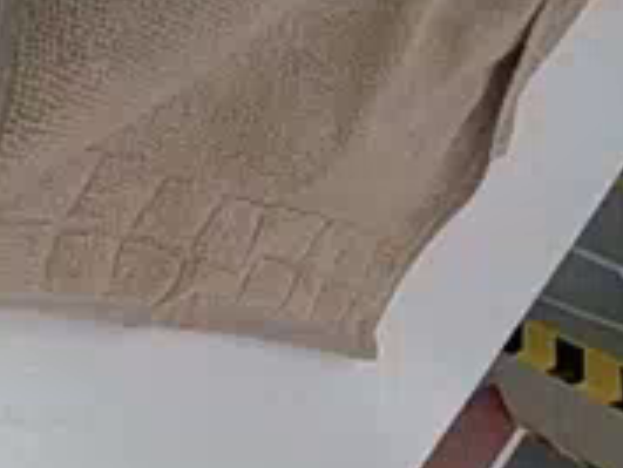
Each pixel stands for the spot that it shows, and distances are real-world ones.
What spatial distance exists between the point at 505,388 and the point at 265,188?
252.5 centimetres

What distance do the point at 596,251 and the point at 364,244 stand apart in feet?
7.022

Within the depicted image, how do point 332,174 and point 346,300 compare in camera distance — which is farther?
point 346,300

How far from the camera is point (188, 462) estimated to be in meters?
0.375

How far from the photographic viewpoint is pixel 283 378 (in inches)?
16.18

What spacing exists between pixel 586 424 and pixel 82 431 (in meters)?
2.364

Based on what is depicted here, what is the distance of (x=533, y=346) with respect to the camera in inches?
90.33

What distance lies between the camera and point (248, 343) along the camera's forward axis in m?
0.379

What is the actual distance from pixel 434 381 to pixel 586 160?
20.7cm

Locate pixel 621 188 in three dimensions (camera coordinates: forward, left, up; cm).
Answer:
(246.0, -94.5, 14.5)

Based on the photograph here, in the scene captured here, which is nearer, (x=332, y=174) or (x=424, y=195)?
(x=332, y=174)

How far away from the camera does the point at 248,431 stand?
0.402 metres

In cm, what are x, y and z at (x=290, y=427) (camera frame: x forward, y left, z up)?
(43.1, 1.3, -10.7)

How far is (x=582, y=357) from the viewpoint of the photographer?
2.205 meters

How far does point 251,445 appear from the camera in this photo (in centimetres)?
40.8

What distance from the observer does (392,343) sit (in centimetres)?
48.0

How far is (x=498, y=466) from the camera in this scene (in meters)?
3.035

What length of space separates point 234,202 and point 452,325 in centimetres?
25.7

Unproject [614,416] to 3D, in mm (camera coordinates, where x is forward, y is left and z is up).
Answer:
(2209, -821, -500)

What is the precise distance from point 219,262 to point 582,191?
1.227ft
